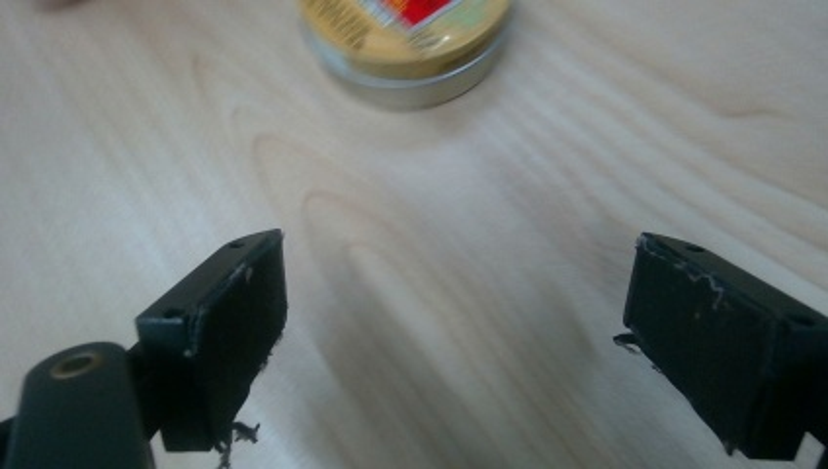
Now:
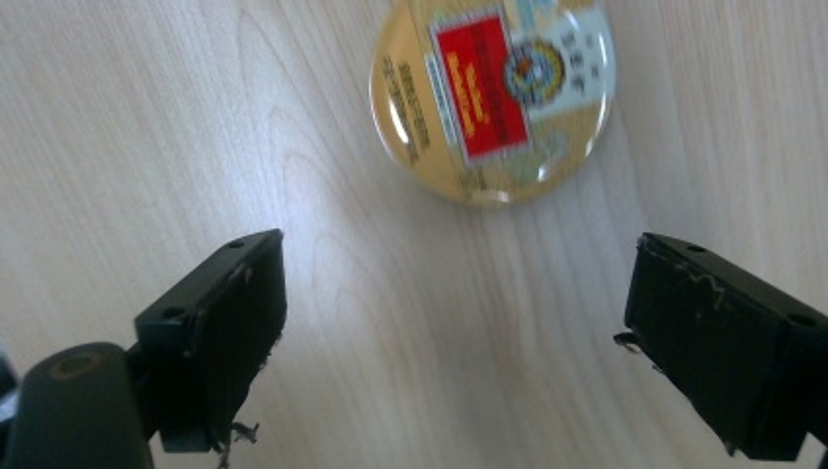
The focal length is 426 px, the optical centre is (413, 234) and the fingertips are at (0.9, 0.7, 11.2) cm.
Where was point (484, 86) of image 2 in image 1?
out of view
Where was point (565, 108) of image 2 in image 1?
out of view
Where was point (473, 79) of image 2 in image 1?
out of view
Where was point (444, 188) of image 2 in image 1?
[397, 58]
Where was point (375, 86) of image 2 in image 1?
[303, 14]
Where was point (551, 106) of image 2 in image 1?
out of view
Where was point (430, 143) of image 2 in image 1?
[368, 30]
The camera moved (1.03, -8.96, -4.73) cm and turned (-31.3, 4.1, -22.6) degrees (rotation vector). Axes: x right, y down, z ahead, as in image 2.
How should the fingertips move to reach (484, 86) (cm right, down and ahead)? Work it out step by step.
In image 1: out of view, so can't triangulate
Depth by eye ≈ 11.8 cm
Right of the camera = (x - centre x) * depth / focal length = (484 - 413) * 11.8 / 426 = 2.0 cm
Down from the camera = (y - centre y) * depth / focal length = (86 - 234) * 11.8 / 426 = -4.1 cm
Offset = (right, down, depth) - fingertips = (2.0, -4.1, 11.8) - (0.9, 0.7, 11.2) = (1.1, -4.8, 0.6) cm
Is that point where the fingertips would close? no
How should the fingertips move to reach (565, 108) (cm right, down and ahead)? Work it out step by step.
In image 1: out of view, so can't triangulate
Depth by eye ≈ 12.0 cm
Right of the camera = (x - centre x) * depth / focal length = (565 - 413) * 12.0 / 426 = 4.3 cm
Down from the camera = (y - centre y) * depth / focal length = (108 - 234) * 12.0 / 426 = -3.5 cm
Offset = (right, down, depth) - fingertips = (4.3, -3.5, 12.0) - (0.9, 0.7, 11.2) = (3.4, -4.2, 0.8) cm
Is that point where the fingertips would close? no
